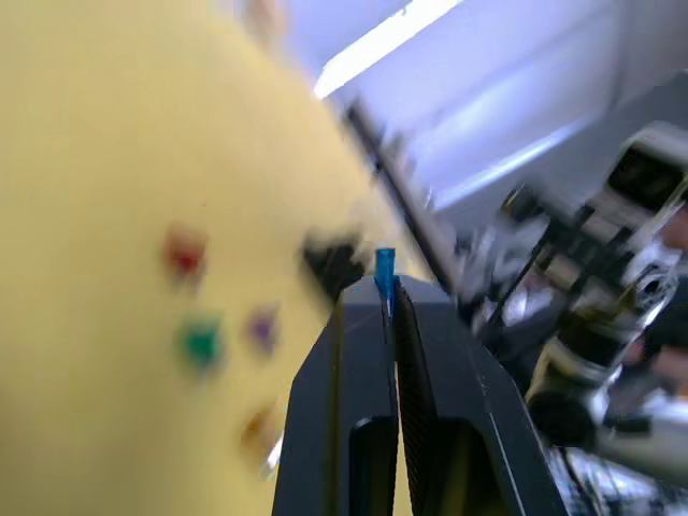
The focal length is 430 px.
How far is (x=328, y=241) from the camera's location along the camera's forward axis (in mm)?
333

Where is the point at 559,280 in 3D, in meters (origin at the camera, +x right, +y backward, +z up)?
(0.143, -0.273, -0.019)

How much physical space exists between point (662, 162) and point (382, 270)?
0.241 meters

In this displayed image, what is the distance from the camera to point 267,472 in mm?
149

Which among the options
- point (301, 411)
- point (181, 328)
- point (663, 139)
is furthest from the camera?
point (663, 139)

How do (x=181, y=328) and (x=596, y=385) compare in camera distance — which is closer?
(x=181, y=328)

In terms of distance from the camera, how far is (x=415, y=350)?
7.0 centimetres

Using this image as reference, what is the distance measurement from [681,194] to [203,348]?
0.889 feet

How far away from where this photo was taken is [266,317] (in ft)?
0.659

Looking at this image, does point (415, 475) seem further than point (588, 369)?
No

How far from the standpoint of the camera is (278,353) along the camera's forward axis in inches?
7.66

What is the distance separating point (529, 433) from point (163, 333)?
0.124 metres

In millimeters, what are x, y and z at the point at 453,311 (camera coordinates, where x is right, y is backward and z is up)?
(20, -77, -11)

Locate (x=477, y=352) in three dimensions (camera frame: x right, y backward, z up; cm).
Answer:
(2.2, -6.9, -1.6)

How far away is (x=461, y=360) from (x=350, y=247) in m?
0.220

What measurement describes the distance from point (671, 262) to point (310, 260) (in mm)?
217

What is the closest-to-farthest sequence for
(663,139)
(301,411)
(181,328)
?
(301,411) < (181,328) < (663,139)

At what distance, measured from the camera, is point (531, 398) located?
347mm

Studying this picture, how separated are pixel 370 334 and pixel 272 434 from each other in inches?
4.43

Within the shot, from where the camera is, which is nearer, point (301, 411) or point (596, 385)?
point (301, 411)

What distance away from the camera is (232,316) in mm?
181

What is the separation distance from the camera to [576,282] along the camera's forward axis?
0.266m

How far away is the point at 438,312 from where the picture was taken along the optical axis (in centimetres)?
7.6
